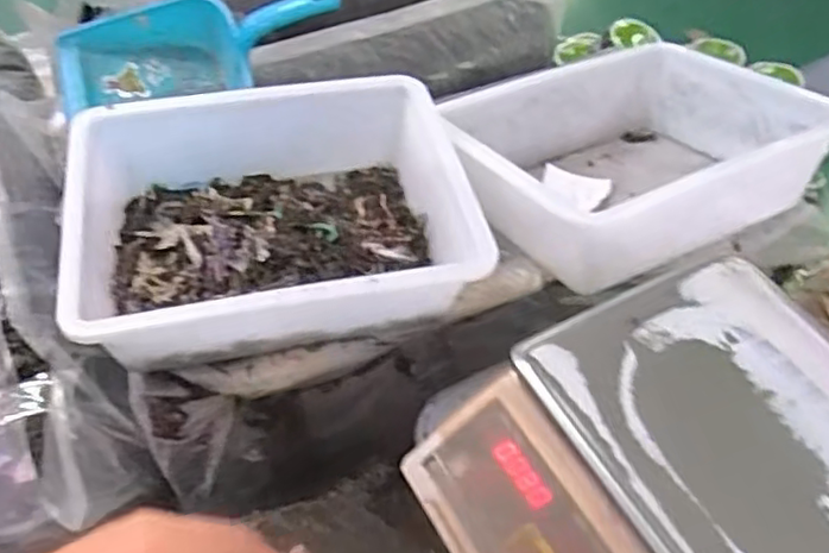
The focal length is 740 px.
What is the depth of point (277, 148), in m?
0.643
